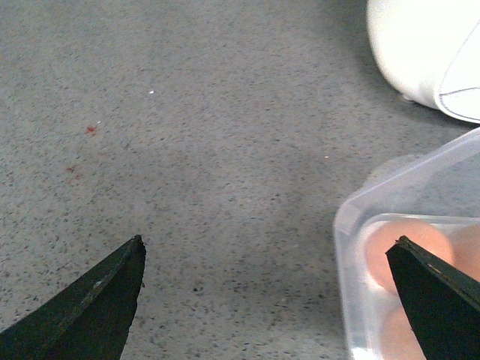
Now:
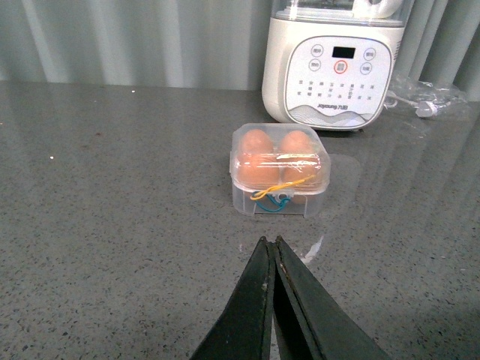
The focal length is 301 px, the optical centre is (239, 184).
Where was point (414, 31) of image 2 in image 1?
out of view
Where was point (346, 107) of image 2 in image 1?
out of view
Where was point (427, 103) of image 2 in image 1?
out of view
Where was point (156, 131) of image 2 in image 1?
[187, 118]
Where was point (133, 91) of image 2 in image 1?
out of view
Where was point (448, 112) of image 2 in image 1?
out of view
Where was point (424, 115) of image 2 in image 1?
out of view
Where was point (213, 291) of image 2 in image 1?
out of view
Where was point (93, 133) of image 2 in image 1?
[83, 125]
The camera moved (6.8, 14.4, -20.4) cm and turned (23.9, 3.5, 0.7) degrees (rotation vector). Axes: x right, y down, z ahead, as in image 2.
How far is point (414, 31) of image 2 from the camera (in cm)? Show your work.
In image 1: out of view, so can't triangulate
Depth by eye ≈ 62.9 cm
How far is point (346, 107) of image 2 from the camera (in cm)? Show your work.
In image 1: out of view, so can't triangulate
Depth by eye ≈ 45.4 cm
